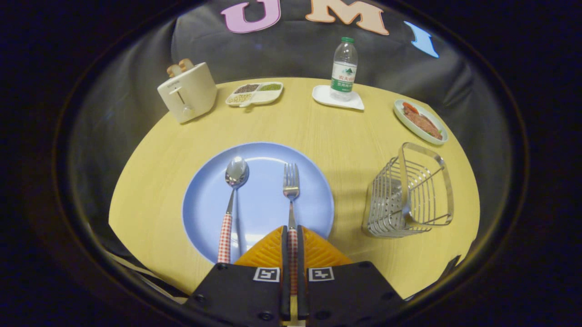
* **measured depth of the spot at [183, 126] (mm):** 341
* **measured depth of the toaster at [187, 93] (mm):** 260
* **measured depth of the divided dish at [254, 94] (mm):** 371
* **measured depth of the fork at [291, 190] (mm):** 205
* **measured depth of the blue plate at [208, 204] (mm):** 198
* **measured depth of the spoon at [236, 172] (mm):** 223
